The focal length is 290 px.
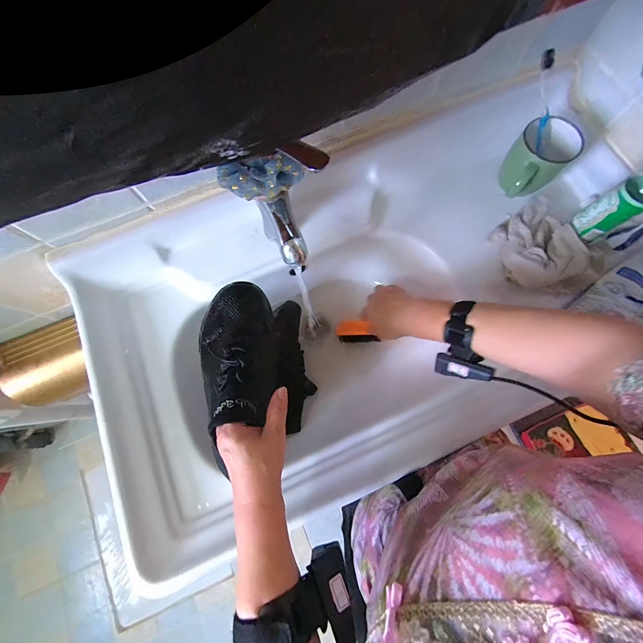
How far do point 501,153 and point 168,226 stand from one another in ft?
1.822

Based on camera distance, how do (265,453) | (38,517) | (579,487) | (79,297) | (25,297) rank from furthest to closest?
(38,517) > (25,297) > (79,297) > (265,453) > (579,487)

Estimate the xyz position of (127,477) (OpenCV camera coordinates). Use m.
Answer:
(-0.258, 0.207, 0.380)

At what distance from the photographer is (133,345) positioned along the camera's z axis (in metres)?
0.446

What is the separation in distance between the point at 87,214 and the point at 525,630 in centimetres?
55.7

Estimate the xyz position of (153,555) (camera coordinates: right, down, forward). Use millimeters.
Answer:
(-211, 295, 361)

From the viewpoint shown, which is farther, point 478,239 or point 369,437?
point 478,239

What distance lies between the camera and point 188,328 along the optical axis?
467 mm

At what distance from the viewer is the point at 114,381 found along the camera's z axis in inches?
16.44

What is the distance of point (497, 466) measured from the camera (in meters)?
0.224

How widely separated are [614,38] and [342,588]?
2.552ft

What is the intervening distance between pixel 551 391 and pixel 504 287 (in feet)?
0.662

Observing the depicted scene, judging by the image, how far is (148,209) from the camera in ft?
1.358

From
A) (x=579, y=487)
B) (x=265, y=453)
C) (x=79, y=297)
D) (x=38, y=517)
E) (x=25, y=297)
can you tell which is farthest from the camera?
(x=38, y=517)

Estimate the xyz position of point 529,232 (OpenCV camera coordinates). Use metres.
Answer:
(0.327, -0.140, 0.451)

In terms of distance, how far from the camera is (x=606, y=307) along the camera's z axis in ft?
1.309

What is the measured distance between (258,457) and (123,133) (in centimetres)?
27.9

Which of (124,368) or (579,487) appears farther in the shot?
(124,368)

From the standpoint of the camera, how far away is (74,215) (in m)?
0.371

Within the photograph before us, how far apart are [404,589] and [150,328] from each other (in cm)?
45.4

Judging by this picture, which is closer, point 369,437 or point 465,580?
point 465,580

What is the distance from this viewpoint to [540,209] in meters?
0.469

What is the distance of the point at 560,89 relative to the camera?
1.581 feet
